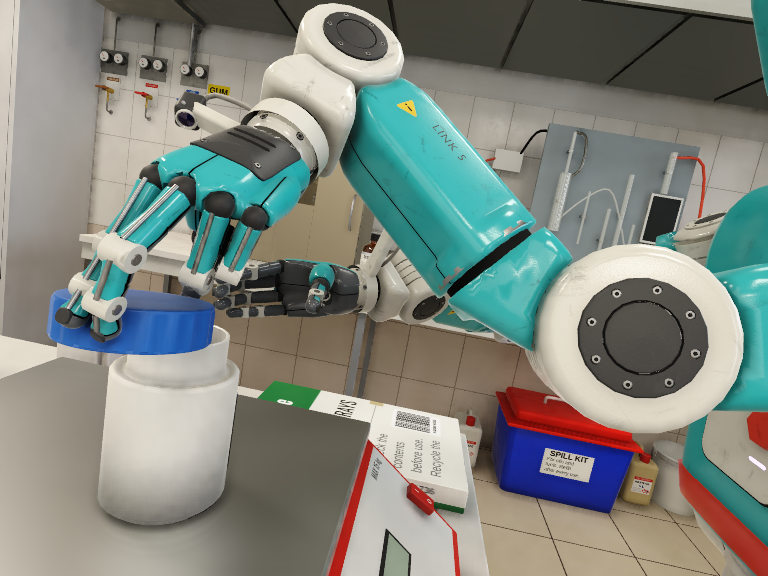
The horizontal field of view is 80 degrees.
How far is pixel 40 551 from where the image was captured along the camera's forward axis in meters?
0.231

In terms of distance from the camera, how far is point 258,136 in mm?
203

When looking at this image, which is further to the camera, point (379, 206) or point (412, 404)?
point (412, 404)

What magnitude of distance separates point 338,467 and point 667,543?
2.260 m

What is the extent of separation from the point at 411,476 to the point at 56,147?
2.597 m

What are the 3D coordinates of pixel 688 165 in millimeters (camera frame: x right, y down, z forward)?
(1347, -542, 2041)

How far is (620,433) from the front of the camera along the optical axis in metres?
2.064

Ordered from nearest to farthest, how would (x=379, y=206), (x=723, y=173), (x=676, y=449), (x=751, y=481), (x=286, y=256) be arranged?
(x=379, y=206) < (x=751, y=481) < (x=286, y=256) < (x=723, y=173) < (x=676, y=449)

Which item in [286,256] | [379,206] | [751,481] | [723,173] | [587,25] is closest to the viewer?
[379,206]

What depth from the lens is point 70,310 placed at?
15.8 cm

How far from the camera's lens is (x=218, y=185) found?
17.0cm

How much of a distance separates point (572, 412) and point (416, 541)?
2046mm

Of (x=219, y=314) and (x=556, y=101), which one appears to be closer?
(x=556, y=101)

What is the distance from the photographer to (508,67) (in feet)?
7.264

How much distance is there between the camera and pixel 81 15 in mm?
2300

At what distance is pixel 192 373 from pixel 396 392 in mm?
2383

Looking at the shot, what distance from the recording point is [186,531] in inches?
10.30

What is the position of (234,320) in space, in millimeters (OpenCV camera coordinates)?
(-845, 184, 2609)

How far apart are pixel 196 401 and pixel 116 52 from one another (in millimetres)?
2898

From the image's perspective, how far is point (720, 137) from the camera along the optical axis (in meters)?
2.238

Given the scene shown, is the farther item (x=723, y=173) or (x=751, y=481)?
(x=723, y=173)

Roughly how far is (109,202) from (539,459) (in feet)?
8.604

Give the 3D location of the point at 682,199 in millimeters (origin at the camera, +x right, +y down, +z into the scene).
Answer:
(1322, -392, 2044)
